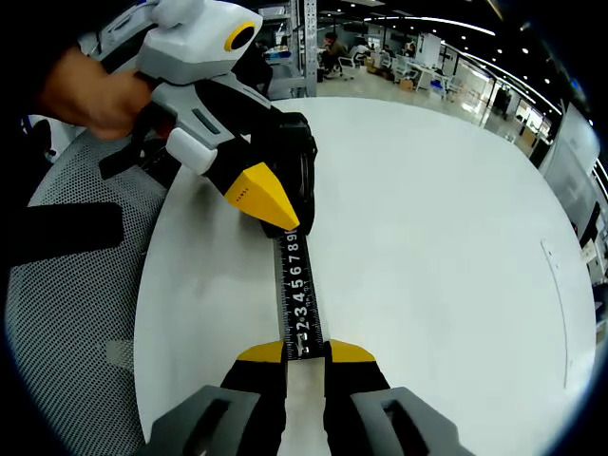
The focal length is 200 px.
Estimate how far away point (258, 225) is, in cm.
17.5
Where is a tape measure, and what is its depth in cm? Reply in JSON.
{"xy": [302, 336], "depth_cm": 10.9}
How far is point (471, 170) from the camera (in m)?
0.241
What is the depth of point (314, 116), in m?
0.307
